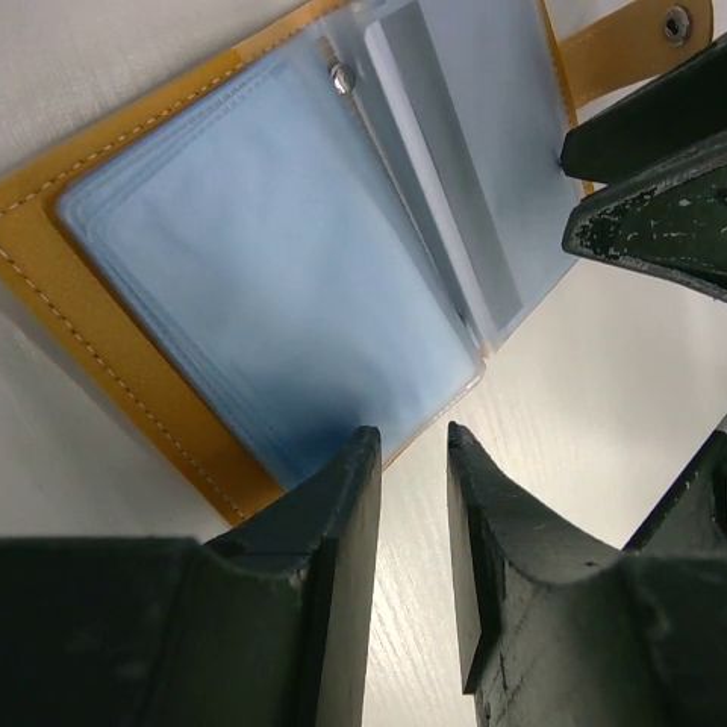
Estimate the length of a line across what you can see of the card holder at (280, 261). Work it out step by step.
Actual size ≈ 9.7 cm
Edges: (217, 57), (427, 423)
Size in pixels = √((427 - 217)² + (423 - 57)²) = 422 px
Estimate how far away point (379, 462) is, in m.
0.131
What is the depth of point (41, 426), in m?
0.106
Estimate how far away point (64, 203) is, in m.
0.095
